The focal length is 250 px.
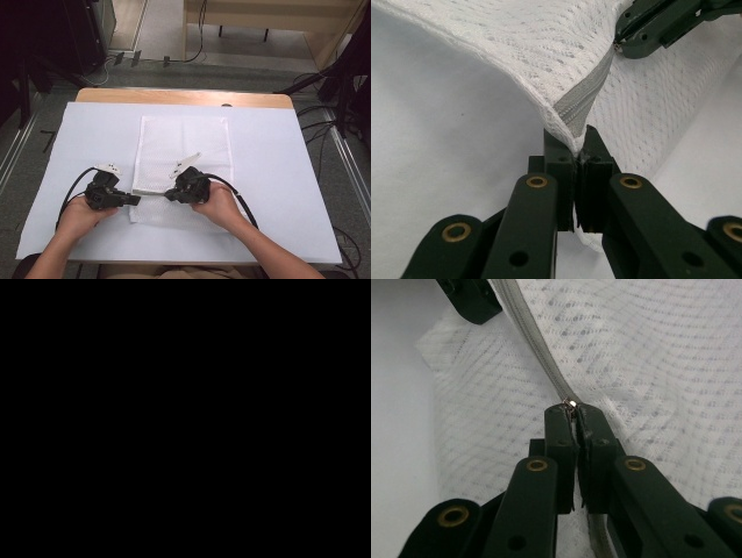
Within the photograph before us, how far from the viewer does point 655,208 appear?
0.064 metres

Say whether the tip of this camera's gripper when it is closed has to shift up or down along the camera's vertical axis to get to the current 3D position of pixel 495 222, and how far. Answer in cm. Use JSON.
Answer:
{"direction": "down", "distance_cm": 2.0}

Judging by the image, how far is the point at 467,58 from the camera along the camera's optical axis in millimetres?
142

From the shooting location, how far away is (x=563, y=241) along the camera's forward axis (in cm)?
13.5

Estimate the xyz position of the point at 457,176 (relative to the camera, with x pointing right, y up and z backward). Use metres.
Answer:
(-0.049, -0.018, -0.122)

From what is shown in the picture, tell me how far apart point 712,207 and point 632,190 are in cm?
17.6

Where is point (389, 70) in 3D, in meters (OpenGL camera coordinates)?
(-0.083, 0.034, -0.121)

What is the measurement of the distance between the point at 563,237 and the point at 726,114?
0.215 metres

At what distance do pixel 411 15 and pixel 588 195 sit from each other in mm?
111

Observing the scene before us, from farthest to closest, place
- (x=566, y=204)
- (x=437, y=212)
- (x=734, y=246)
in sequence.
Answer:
(x=437, y=212)
(x=566, y=204)
(x=734, y=246)

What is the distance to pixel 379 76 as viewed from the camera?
0.118 m

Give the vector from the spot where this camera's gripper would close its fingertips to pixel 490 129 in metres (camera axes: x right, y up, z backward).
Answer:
(-0.040, 0.007, -0.024)

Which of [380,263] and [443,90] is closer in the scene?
[380,263]

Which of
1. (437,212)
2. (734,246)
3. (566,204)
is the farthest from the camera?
(437,212)

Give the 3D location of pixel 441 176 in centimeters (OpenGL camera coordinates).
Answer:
(-5.6, -1.8, -11.8)

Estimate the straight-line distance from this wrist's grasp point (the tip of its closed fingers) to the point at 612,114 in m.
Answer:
0.087

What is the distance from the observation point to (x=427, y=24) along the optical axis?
10.8cm

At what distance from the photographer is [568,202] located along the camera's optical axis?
83 mm

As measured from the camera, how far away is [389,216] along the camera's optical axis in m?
0.105

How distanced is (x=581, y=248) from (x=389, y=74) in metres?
0.134

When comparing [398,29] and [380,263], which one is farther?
[398,29]

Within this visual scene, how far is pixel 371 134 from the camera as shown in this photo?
11.0cm

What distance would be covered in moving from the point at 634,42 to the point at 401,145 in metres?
0.163

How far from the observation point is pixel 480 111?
13.7 centimetres

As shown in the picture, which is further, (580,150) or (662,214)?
(580,150)

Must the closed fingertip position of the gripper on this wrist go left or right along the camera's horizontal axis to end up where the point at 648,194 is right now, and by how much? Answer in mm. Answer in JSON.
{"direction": "right", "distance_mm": 21}

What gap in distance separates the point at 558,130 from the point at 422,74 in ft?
0.275
